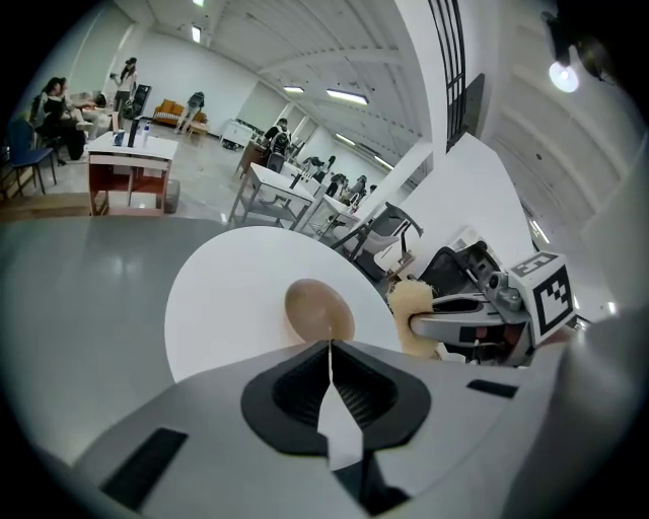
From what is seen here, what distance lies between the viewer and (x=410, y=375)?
0.206 feet

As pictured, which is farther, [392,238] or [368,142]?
[368,142]

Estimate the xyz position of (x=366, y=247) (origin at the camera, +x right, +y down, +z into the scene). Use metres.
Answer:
(0.346, -0.127, 1.312)

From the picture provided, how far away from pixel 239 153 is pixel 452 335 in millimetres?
5780

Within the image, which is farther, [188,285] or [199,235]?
[199,235]

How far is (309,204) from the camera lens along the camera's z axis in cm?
165.9

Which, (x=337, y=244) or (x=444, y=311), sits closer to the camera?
(x=444, y=311)

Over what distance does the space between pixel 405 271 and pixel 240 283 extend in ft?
10.751

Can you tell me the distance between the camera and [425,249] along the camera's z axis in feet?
8.935

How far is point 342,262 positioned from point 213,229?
117.0 centimetres

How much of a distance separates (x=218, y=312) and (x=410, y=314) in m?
0.239

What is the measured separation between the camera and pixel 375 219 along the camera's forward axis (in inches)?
83.40

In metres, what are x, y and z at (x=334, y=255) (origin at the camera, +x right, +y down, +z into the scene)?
(0.023, -0.020, 0.480)

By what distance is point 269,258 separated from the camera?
30.0 centimetres

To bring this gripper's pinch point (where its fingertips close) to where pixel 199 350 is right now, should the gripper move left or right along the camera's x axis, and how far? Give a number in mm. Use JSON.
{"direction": "left", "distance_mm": 148}

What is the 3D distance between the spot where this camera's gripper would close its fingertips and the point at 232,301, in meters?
0.164

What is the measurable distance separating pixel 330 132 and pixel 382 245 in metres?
5.692

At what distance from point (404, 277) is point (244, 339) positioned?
3300 millimetres

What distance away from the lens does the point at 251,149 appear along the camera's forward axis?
2381 millimetres

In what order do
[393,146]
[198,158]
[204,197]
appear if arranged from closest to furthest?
[204,197] < [198,158] < [393,146]

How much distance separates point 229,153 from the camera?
10.806ft

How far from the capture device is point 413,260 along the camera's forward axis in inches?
97.58

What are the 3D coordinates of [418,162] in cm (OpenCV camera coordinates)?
(154.5, -169.1, 210.3)

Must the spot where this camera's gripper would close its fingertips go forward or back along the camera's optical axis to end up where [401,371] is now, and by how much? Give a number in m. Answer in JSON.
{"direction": "back", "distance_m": 0.045}

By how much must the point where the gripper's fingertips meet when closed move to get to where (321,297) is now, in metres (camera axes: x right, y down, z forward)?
(-0.016, 0.002, 0.129)

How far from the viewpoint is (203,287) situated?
17.6 cm

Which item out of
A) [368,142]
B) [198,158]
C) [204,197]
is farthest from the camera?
[368,142]
